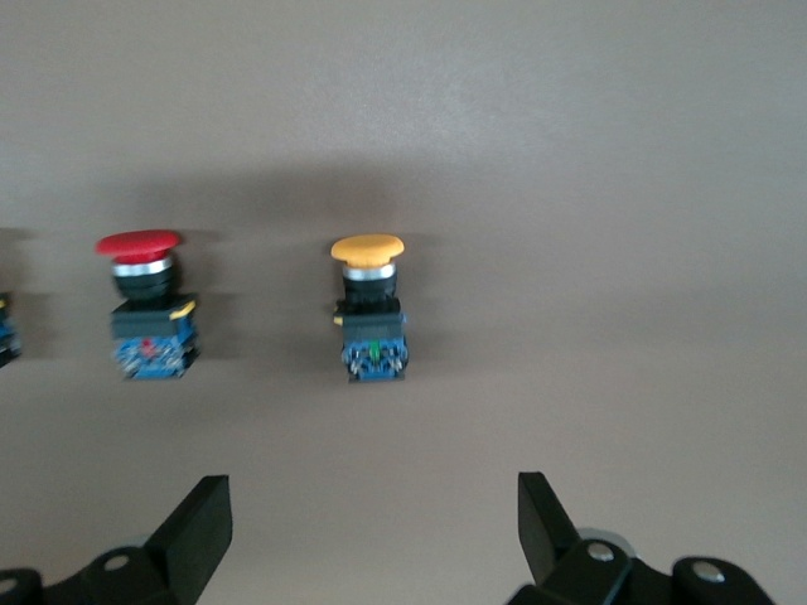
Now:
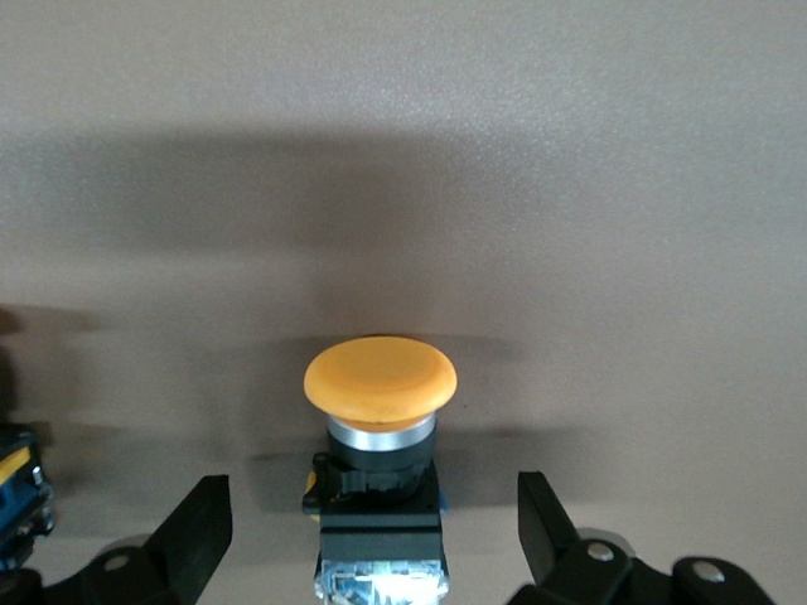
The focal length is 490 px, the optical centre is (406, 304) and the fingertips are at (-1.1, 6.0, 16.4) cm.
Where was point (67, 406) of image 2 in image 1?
[207, 283]
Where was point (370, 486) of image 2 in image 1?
[365, 299]
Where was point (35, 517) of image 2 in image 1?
[194, 344]
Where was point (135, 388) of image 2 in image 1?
[242, 271]
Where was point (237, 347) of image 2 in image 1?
[292, 244]
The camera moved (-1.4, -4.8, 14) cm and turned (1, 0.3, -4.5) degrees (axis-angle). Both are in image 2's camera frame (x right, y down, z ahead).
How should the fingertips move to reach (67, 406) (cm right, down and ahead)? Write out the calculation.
Same point in image 1: (207, 283)
Lens distortion: small
Corrected for the turn = (207, 283) rotated by (-1, -0.3, 4.5) degrees = (206, 276)
Shift in x = 206 - 67 = 139 px
Pixels from centre = 206 - 406 = -200 px
Depth = (focal length * move right - pixels from centre * move ahead) / shift = (490 * (-1.4) - (-200) * 14) / 139 = (-686 - (-2800)) / 139 = 2114 / 139 = 15.2 cm
Right of the camera ≈ -10.7 cm
Down from the camera ≈ 3.2 cm
Offset = (right, down, depth) - fingertips = (-10.7, 3.2, 15.2) - (-1.1, 6.0, 16.4) = (-9.6, -2.8, -1.2) cm
Between the fingers? no
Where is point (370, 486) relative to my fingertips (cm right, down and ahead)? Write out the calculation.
Same point in image 1: (365, 299)
Lens distortion: small
Corrected for the turn = (365, 299) rotated by (-1, -0.3, 4.5) degrees = (363, 304)
Shift in y = 304 - 486 = -182 px
Pixels from centre = 304 - 304 = 0 px
Depth = (focal length * move down - pixels from centre * move ahead) / shift = (490 * (-4.8) - 0 * 14) / (-182) = (-2352 - 0) / (-182) = -2352 / (-182) = 12.9 cm
Right of the camera = (x - centre x) * depth / focal length = (370 - 406) * 12.9 / 490 = -0.9 cm
Down from the camera = (y - centre y) * depth / focal length = (486 - 304) * 12.9 / 490 = 4.8 cm
Offset = (right, down, depth) - fingertips = (-0.9, 4.8, 12.9) - (-1.1, 6.0, 16.4) = (0.2, -1.2, -3.5) cm
Between the fingers? maybe
